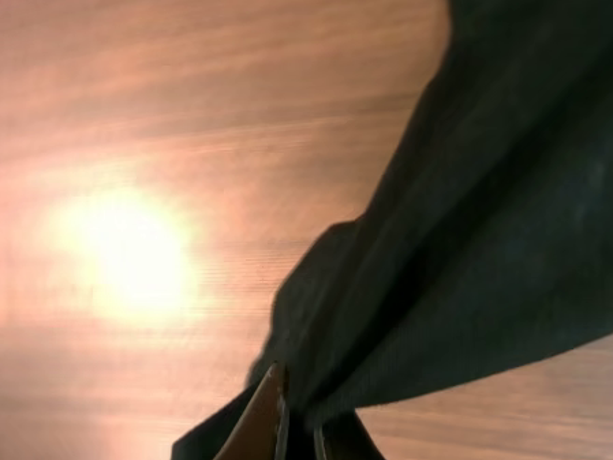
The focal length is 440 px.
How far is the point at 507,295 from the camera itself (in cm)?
28.0

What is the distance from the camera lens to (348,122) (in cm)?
34.3

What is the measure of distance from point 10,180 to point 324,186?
0.309 meters

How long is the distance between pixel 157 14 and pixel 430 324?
1.165 feet

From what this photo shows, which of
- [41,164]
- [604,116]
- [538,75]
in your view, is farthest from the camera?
[41,164]

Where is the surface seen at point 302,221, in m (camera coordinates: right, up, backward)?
(-0.003, 0.006, -0.344)

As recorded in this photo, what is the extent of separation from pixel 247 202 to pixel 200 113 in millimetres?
91

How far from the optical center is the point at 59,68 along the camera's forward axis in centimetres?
42.1

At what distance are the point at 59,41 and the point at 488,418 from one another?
1.621ft

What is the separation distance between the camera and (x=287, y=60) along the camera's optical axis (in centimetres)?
36.2

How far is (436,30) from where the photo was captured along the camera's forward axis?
0.334 m

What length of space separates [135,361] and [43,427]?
0.108 meters

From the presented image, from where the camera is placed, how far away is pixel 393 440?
1.016 ft

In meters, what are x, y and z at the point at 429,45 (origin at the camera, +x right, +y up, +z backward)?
(0.094, 0.141, -0.334)

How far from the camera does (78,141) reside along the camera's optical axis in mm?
406

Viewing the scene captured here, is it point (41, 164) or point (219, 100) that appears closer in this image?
point (219, 100)

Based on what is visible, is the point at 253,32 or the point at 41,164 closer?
the point at 253,32

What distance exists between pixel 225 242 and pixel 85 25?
0.262 metres

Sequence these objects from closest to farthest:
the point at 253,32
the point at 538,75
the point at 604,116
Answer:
the point at 604,116
the point at 538,75
the point at 253,32

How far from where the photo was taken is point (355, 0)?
353 millimetres

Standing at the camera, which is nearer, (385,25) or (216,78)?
(385,25)

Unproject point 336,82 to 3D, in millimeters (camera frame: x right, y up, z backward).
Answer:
(24, 117, -349)

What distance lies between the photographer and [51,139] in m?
0.414
